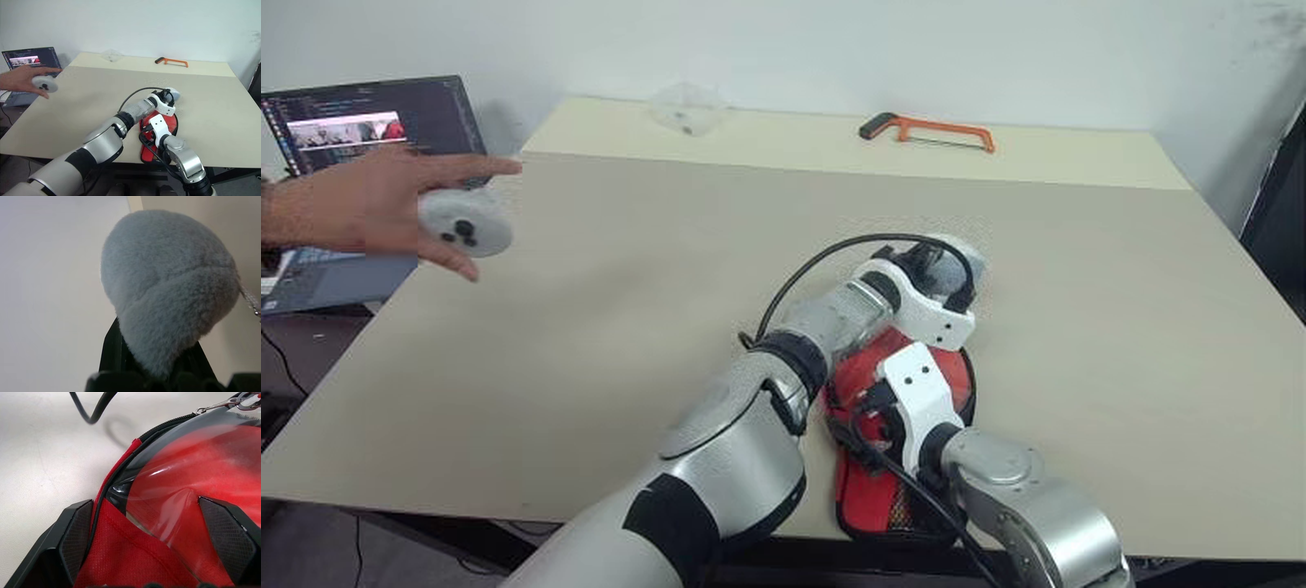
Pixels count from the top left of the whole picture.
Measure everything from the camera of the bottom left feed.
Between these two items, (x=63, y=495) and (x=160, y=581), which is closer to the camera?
(x=160, y=581)

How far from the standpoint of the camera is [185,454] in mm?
117

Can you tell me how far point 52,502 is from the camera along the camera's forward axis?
0.109m

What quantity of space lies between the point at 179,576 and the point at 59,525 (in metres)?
0.065

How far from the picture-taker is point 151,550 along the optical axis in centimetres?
8.7

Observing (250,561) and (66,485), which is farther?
(66,485)

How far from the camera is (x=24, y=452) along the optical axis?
4.95 inches

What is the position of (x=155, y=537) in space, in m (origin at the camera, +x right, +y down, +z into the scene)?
(0.016, 0.028, 0.096)

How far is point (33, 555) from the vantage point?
0.186 feet

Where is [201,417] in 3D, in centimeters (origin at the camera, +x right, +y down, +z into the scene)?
(5.0, -5.0, 10.9)

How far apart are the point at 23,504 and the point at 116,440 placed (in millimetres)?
84

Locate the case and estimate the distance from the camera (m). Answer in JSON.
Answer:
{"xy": [134, 563], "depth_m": 0.084}

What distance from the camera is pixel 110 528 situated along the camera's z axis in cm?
8.9

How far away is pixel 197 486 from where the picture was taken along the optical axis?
11.1 cm

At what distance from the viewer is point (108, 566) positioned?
0.081 metres

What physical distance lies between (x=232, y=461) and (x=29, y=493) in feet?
0.487

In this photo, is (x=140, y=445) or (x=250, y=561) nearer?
(x=250, y=561)
